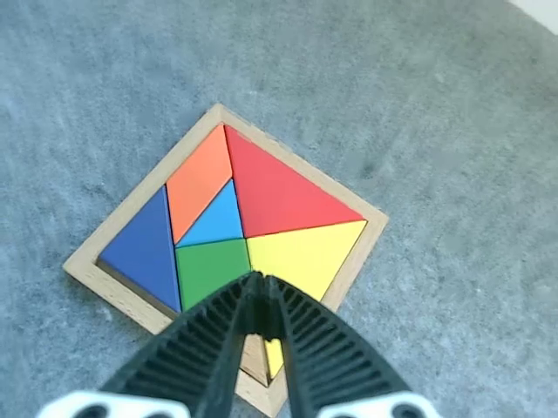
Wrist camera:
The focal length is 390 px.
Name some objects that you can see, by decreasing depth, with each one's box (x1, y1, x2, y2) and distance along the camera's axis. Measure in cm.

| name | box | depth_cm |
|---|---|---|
| red triangle block | [225, 126, 364, 238] | 21.4 |
| wooden puzzle tray | [64, 104, 387, 416] | 20.8 |
| orange parallelogram block | [167, 125, 232, 244] | 20.7 |
| yellow triangle block | [247, 220, 366, 378] | 20.6 |
| dark blue triangle block | [176, 179, 243, 247] | 20.3 |
| green square block | [175, 239, 251, 311] | 19.3 |
| dark blue triangle block | [99, 185, 180, 312] | 19.0 |

